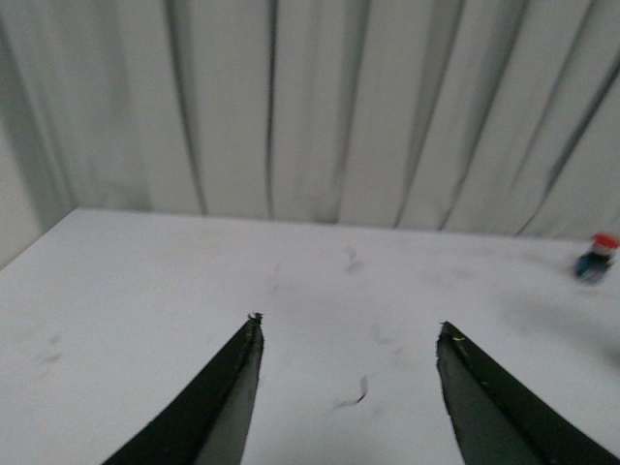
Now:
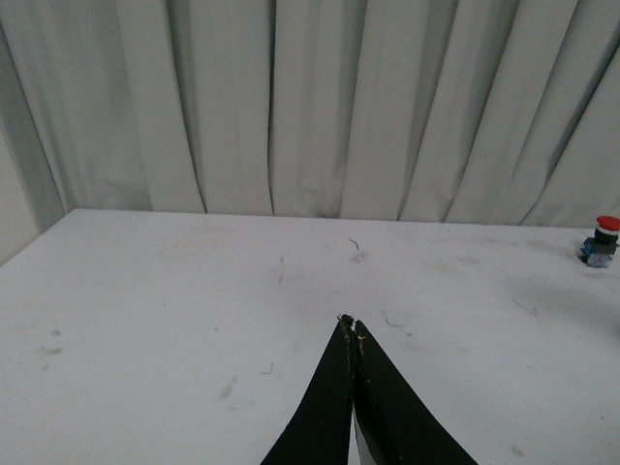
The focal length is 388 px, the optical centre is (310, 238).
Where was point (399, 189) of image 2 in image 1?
[397, 198]
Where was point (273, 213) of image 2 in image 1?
[272, 218]
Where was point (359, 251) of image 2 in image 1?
[355, 261]
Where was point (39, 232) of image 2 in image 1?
[40, 232]
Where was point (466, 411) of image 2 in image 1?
[447, 432]
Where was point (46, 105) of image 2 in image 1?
[47, 107]
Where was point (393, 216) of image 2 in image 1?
[391, 224]
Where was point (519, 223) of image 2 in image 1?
[517, 234]
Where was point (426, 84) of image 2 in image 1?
[427, 96]
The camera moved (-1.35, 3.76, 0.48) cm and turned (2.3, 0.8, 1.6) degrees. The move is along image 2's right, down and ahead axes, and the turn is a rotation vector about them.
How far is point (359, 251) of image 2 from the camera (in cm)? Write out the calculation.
In image 1: (355, 261)
Lens distortion: small
Corrected for the turn = (355, 261) rotated by (-2.3, -0.8, -1.6) degrees = (350, 275)
Parallax in y = 275 − 251 = 24 px
Pixels from centre = 275 − 238 = 37 px
Depth = (focal length × move down − pixels from centre × move ahead) / parallax = (388 × 3.76 − 37 × 0.48) / 24 = (1458.88 − 17.76) / 24 = 1441.12 / 24 = 60.0 cm
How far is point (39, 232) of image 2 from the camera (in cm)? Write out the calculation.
In image 1: (40, 232)
Lens distortion: small
Corrected for the turn = (40, 232) rotated by (-2.3, -0.8, -1.6) degrees = (32, 255)
Parallax in y = 255 − 232 = 23 px
Pixels from centre = 255 − 238 = 17 px
Depth = (focal length × move down − pixels from centre × move ahead) / parallax = (388 × 3.76 − 17 × 0.48) / 23 = (1458.88 − 8.16) / 23 = 1450.72 / 23 = 63.1 cm
